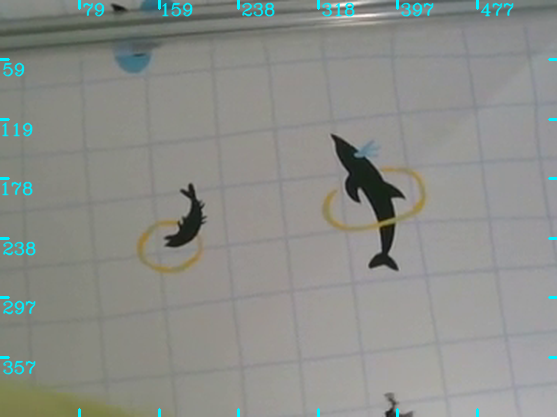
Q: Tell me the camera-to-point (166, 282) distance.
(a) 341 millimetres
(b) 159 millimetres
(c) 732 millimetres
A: (c) 732 millimetres
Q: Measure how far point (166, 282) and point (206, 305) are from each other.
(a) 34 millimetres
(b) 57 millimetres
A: (b) 57 millimetres
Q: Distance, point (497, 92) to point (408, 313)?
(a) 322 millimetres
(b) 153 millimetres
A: (a) 322 millimetres
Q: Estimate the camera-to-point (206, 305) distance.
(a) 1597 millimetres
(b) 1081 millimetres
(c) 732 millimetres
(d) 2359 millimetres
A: (c) 732 millimetres
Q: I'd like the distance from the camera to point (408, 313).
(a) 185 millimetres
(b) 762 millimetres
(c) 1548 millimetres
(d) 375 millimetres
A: (b) 762 millimetres
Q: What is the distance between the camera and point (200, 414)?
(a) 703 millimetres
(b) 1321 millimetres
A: (a) 703 millimetres
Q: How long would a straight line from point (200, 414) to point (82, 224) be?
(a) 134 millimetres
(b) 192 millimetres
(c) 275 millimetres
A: (c) 275 millimetres
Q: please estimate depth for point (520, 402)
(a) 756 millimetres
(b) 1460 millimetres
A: (a) 756 millimetres
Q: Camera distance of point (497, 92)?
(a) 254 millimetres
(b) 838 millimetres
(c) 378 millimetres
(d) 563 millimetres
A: (b) 838 millimetres
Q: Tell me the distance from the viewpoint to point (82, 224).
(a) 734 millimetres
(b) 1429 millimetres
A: (a) 734 millimetres
